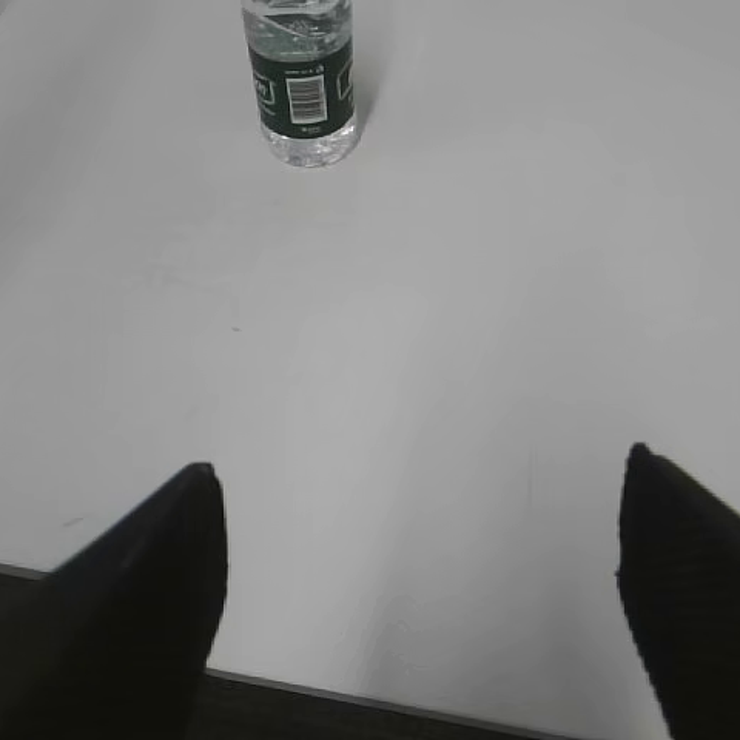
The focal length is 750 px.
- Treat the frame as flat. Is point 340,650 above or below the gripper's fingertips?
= below
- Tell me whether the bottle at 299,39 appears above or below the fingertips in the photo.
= above
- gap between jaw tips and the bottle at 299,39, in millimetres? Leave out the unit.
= 353
